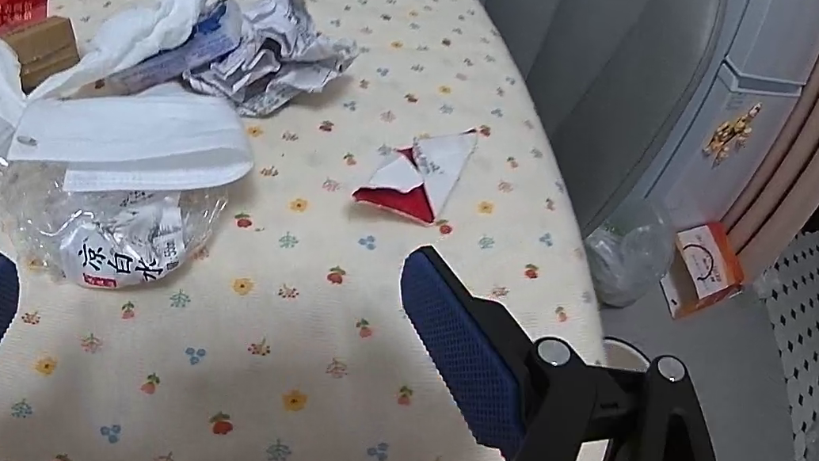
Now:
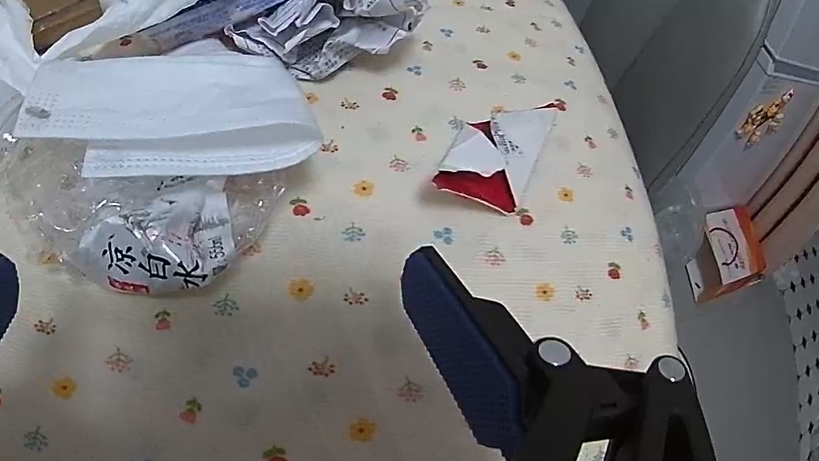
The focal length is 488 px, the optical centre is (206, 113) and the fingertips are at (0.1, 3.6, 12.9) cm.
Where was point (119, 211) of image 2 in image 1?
[92, 219]
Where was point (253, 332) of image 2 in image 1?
[202, 319]
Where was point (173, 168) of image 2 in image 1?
[136, 185]
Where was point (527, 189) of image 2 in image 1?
[447, 203]
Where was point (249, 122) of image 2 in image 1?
[197, 147]
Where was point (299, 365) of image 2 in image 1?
[240, 346]
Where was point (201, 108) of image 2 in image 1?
[161, 137]
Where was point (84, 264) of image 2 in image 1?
[64, 263]
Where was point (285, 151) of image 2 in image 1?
[226, 171]
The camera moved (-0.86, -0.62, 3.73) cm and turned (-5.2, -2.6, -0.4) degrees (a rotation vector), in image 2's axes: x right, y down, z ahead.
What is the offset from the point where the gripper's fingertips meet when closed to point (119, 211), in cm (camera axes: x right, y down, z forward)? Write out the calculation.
Same point in image 1: (92, 219)
Lens distortion: small
Without the rotation = (92, 219) rotated by (5.2, 2.6, 0.4) degrees = (116, 172)
Parallax in y = 172 - 211 = -39 px
Pixels from centre = 172 - 113 = 59 px
Depth = (focal length · move down - pixels from centre · move ahead) / parallax = (488 · (-0.62) - 59 · 3.73) / (-39) = (-302.56 - 220.07) / (-39) = -522.63 / (-39) = 13.4 cm
Right of the camera = (x - centre x) · depth / focal length = (119 - 206) · 13.4 / 488 = -2.4 cm
Down from the camera = (y - centre y) · depth / focal length = (211 - 113) · 13.4 / 488 = 2.7 cm
From the fingertips = (right, down, depth) - fingertips = (-2.4, 2.7, 13.4) - (0.1, 3.6, 12.9) = (-2.5, -0.9, 0.5) cm
Is that point where the fingertips would close? maybe
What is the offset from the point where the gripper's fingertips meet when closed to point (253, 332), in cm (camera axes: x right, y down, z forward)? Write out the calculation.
Same point in image 1: (202, 319)
Lens distortion: noticeable, but triangulation still works here
Without the rotation = (202, 319) rotated by (5.2, 2.6, 0.4) degrees = (223, 269)
Parallax in y = 269 - 332 = -63 px
Pixels from centre = 269 - 113 = 156 px
Depth = (focal length · move down - pixels from centre · move ahead) / parallax = (488 · (-0.62) - 156 · 3.73) / (-63) = (-302.56 - 581.88) / (-63) = -884.44 / (-63) = 14.0 cm
Right of the camera ≈ 1.5 cm
Down from the camera ≈ 6.8 cm
From the fingertips = (right, down, depth) - fingertips = (1.5, 6.8, 14.0) - (0.1, 3.6, 12.9) = (1.4, 3.2, 1.1) cm
Is that point where the fingertips would close? no
